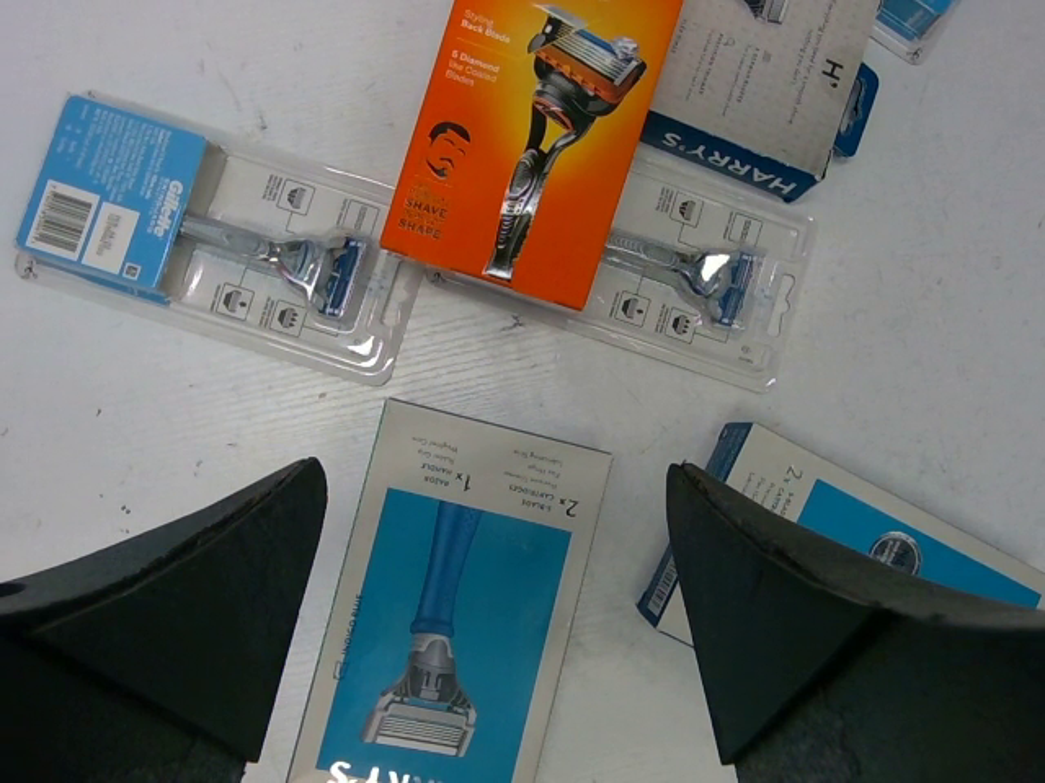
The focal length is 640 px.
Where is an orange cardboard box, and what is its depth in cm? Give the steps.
Position in the image: (520, 154)
Endpoints: (427, 92), (630, 156)
Size in the image = √((630 − 427)² + (156 − 92)²) = 213 px
True size ≈ 9.7 cm
Depth = focal length × true size / size in the image = 640 × 9.7 / 213 = 29.1 cm
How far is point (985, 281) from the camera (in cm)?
36.4
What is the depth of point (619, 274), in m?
0.34
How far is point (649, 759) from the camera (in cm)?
33.7
